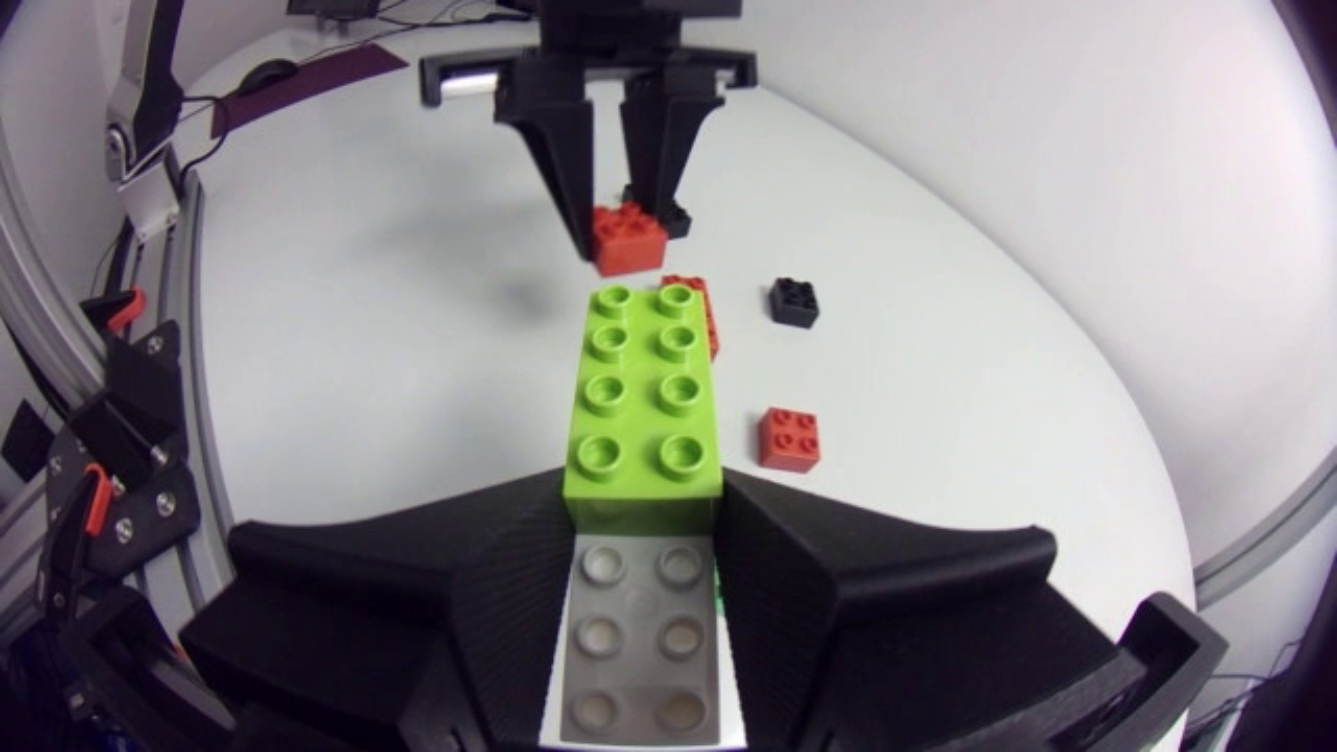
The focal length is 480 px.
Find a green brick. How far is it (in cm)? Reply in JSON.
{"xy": [642, 481], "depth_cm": 9.5}
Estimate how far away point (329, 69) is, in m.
0.581
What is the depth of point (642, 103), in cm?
20.2
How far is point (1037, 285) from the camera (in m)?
0.526
